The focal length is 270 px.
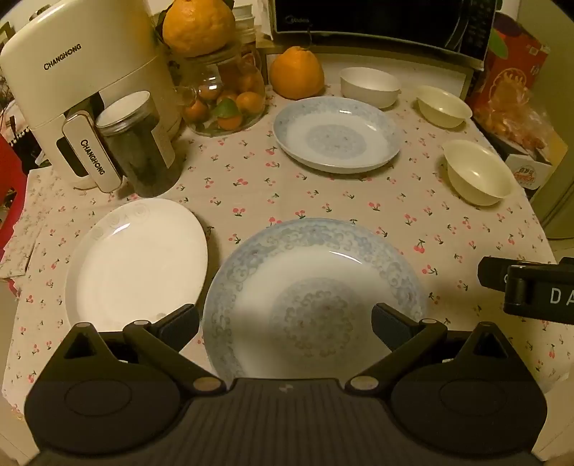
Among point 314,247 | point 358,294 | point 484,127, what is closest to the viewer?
point 358,294

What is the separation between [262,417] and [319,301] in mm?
172

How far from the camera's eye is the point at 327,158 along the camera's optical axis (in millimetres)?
312

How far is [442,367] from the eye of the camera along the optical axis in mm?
58

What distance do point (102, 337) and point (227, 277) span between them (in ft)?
0.450

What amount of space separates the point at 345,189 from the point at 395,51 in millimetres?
373

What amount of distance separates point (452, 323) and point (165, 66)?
1.531ft

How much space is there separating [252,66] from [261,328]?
0.360m

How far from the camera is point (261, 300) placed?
217 millimetres

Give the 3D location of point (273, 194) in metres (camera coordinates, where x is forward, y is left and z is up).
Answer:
(0.288, 0.012, 0.053)

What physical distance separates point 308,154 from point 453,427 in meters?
0.316

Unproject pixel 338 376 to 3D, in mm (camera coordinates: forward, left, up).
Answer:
(181, -40, -100)

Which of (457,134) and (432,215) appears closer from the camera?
(432,215)

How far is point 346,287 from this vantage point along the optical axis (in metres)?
0.221

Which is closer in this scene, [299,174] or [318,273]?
[318,273]

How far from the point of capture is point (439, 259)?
9.37 inches

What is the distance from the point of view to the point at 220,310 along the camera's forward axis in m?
0.200

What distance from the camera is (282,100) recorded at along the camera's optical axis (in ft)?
1.339

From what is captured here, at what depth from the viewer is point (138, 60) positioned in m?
0.230

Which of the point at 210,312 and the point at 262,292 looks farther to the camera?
the point at 262,292

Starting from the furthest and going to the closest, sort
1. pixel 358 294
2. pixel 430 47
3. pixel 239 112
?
pixel 430 47 → pixel 239 112 → pixel 358 294

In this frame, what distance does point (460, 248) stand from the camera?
24.4cm

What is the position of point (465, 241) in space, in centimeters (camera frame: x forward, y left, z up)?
(24.9, -20.2, 0.2)
